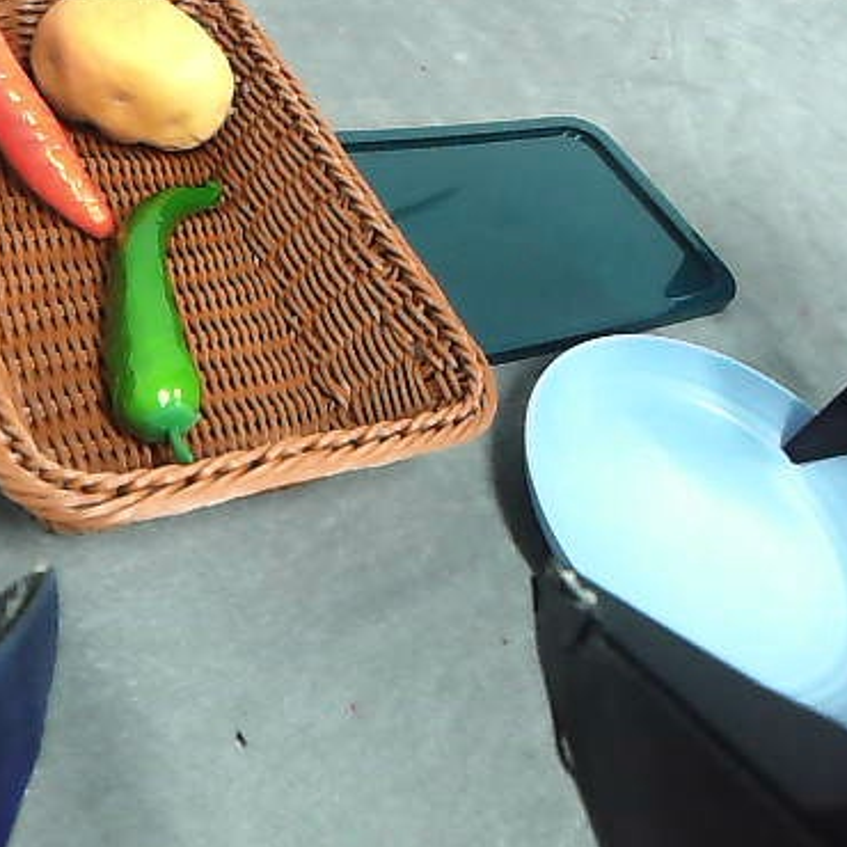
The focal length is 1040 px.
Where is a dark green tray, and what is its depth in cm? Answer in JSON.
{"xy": [536, 230], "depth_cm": 57.0}
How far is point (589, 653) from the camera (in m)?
0.11
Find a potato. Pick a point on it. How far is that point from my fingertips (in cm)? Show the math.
Where the fingertips would meet: at (300, 600), depth: about 13.3 cm
Potato: at (136, 65), depth: about 44.3 cm
Forward = object depth - fingertip depth = 44.3 - 13.3 = 31.0 cm
Right of the fingertips: about -7.0 cm
Down from the fingertips: about -16.6 cm
Distance = sqrt(forward^2 + right^2 + down^2) = sqrt(31.0^2 + (-7.0)^2 + (-16.6)^2) = 35.9 cm
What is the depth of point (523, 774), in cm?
36.2
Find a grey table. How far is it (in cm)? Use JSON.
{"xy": [307, 710], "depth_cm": 35.0}
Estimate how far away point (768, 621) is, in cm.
44.2
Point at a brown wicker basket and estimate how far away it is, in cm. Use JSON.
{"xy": [44, 493], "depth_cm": 29.7}
